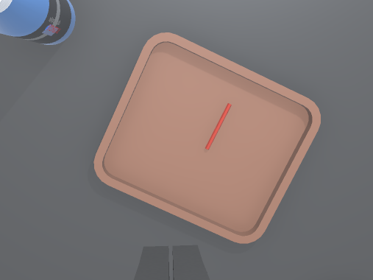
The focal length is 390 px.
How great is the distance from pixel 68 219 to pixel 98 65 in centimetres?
15.4

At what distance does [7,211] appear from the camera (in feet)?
1.260

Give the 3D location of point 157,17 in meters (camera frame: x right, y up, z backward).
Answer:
(-0.027, 0.112, -0.360)

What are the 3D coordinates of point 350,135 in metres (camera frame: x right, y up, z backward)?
(0.158, 0.005, -0.384)

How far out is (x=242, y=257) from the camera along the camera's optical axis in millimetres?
400

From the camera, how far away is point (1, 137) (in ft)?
1.222

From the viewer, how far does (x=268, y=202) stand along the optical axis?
38.4cm

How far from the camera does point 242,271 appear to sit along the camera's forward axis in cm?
40.3

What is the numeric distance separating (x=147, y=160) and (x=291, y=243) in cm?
16.7

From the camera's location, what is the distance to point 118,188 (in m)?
0.371

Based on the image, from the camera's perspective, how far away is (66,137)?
14.74 inches

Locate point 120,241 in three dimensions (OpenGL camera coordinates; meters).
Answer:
(-0.067, -0.102, -0.393)

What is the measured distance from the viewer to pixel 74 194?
1.259ft

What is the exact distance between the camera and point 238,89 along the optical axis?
1.215 ft
